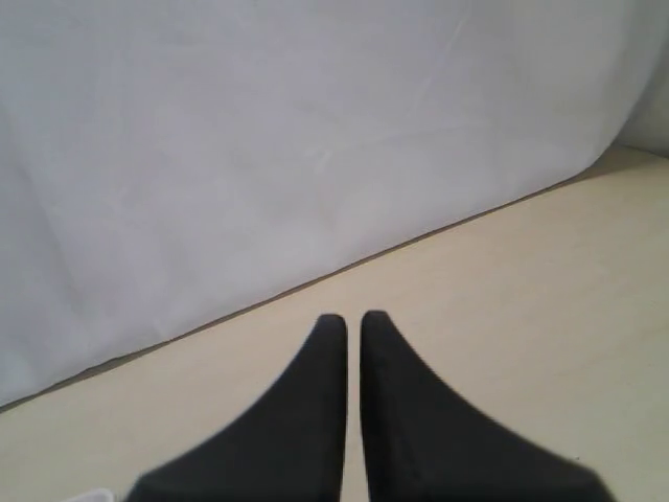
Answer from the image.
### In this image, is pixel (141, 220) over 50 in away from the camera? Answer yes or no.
No

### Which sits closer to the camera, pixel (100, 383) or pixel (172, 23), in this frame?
pixel (172, 23)

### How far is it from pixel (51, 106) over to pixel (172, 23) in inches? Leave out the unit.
7

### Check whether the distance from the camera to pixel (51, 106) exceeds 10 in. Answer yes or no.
Yes

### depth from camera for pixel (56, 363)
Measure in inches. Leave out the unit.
29

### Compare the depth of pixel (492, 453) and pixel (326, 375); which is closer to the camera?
pixel (492, 453)

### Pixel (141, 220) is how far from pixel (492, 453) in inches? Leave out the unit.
27

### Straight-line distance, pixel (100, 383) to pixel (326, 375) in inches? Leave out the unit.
29

